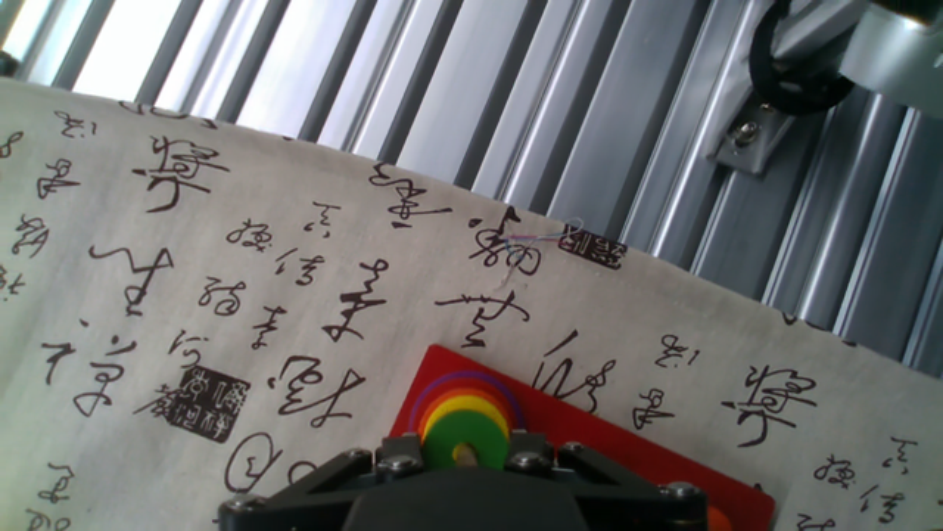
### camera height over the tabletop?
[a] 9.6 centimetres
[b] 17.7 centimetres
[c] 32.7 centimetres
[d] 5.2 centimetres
c

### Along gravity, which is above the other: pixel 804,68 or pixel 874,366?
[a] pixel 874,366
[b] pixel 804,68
b

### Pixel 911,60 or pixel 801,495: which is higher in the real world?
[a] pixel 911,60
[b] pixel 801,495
a

